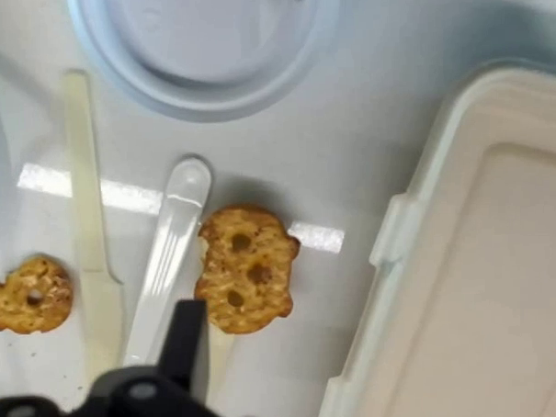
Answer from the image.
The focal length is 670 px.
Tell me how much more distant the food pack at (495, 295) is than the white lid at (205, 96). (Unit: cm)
4.8
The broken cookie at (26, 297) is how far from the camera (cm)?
28.2
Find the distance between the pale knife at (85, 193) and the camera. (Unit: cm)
27.3
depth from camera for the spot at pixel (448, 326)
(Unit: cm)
30.9
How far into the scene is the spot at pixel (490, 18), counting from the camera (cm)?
26.4
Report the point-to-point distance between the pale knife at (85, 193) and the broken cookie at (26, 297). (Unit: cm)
5.3
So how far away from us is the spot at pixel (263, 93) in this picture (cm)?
25.7
